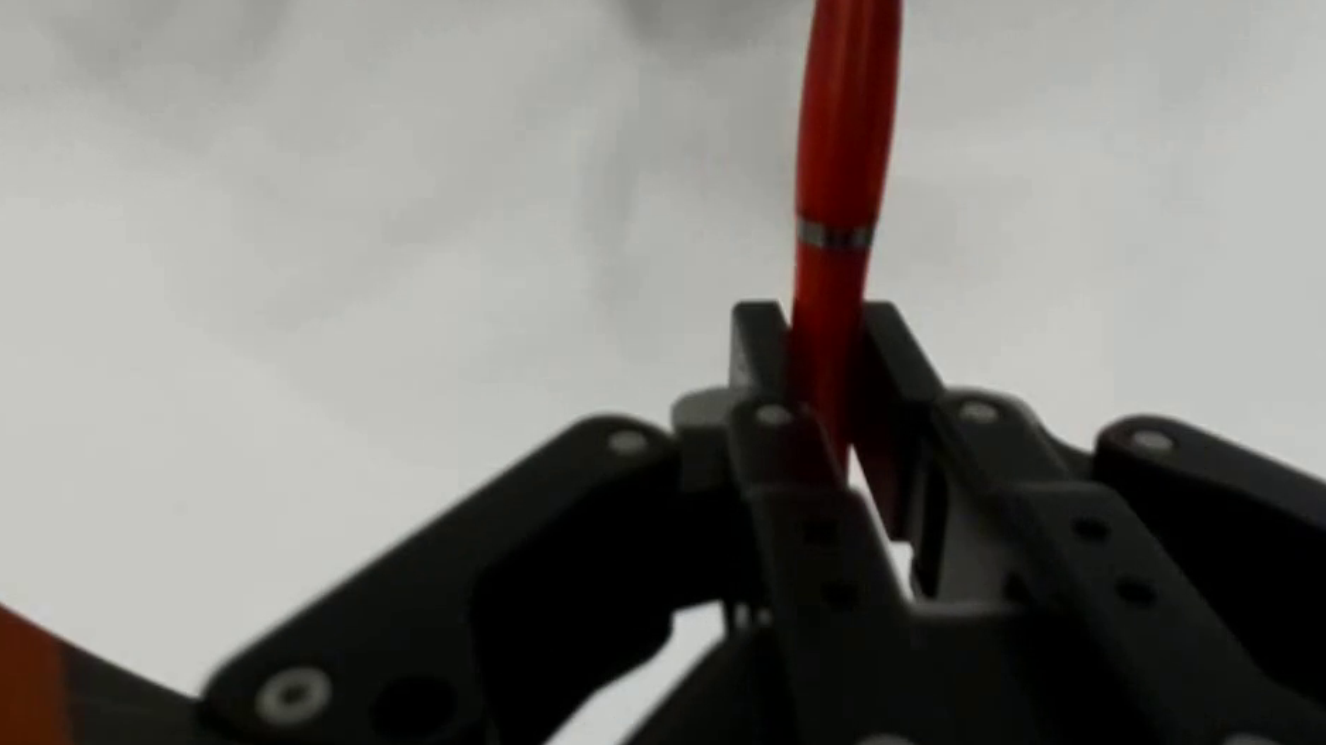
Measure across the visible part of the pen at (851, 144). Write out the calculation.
Real size ≈ 1.3 cm
Edges: (798, 140), (891, 148)
Apparent size = √((891 - 798)² + (148 - 140)²) = 93 px
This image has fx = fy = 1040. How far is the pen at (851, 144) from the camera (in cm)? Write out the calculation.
Depth = focal length × real size / apparent size = 1040 × 1.3 / 93 = 14.5 cm
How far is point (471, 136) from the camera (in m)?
0.29
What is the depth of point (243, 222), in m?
0.31
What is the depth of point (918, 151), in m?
0.28
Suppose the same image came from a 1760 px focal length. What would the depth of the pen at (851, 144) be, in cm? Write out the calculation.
Depth = focal length × real size / apparent size = 1760 × 1.3 / 93 = 24.6 cm
